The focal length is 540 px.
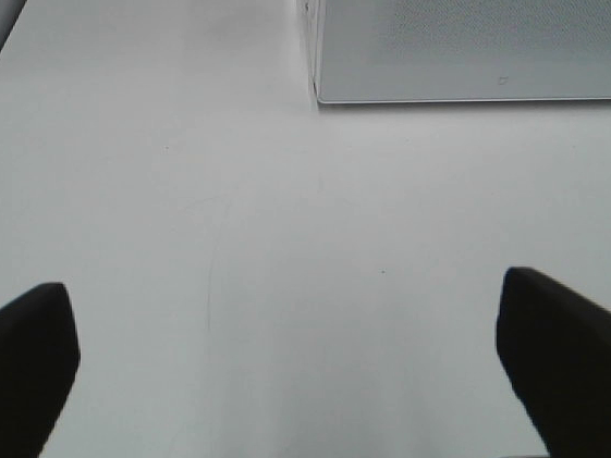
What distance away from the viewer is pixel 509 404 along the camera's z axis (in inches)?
13.90

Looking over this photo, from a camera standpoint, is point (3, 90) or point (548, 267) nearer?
point (548, 267)

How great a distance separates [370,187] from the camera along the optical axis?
46.5cm

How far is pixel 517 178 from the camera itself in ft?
1.561

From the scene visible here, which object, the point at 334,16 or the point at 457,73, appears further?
the point at 457,73

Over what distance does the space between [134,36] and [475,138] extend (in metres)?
0.393

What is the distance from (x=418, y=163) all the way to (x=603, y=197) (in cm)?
15.4

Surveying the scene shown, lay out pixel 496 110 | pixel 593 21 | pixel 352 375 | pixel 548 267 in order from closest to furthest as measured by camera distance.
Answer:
pixel 352 375, pixel 548 267, pixel 593 21, pixel 496 110

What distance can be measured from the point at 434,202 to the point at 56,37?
1.519ft

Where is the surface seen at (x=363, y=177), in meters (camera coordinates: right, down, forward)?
(0.051, -0.045, 0.472)

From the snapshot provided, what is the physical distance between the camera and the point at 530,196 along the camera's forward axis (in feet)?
1.520

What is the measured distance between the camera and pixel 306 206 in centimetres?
45.0

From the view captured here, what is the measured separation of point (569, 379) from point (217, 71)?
0.526 metres

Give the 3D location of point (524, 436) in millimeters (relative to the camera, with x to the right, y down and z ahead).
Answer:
(133, 126, 341)

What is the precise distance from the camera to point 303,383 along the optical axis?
0.356m

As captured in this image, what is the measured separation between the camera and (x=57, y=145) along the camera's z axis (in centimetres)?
48.8

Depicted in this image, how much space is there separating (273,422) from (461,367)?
128 millimetres

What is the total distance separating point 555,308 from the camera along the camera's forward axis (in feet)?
0.336

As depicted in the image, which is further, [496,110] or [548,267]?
[496,110]

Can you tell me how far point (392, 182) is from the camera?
0.469 metres

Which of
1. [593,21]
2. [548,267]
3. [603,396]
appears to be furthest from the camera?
[593,21]

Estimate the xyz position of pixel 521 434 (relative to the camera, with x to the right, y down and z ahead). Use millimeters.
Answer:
(131, 125, 342)

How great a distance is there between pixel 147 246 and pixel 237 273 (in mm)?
76
